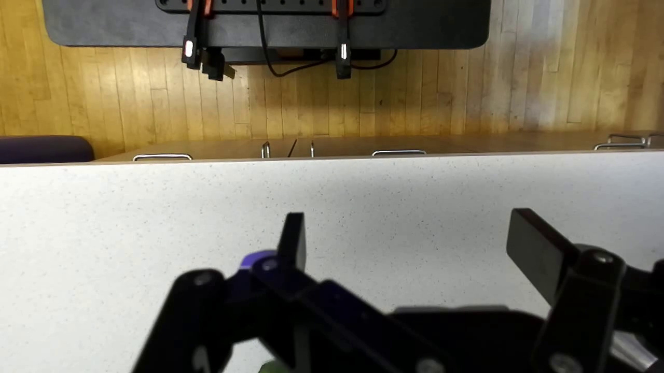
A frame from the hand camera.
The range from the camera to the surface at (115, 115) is 1.32 m.
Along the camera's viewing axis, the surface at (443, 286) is 0.64 m out.
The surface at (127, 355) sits 0.62 m from the camera.
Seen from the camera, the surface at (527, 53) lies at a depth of 1.36 m.
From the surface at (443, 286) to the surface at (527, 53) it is 1.09 m.
